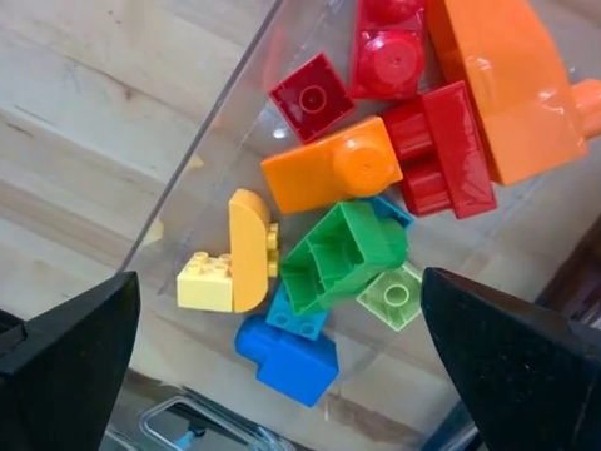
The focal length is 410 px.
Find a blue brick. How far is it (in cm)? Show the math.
Location: (297, 361)
Opposite edges: (238, 331), (333, 380)
Size in the image = √((333 − 238)² + (380 − 331)²) = 107 px
Real size ≈ 6.1 cm
Distance = focal length × real size / size in the image = 410 × 6.1 / 107 = 23.4 cm
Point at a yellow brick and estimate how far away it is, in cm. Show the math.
Location: (205, 276)
Opposite edges: (204, 252), (204, 310)
Size in the image = 310 − 252 = 58 px
Real size ≈ 3.5 cm
Distance = focal length × real size / size in the image = 410 × 3.5 / 58 = 24.7 cm
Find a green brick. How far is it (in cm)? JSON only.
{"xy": [324, 281], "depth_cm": 19.3}
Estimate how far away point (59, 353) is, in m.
0.069
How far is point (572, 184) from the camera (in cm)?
21.9
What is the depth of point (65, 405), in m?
0.071
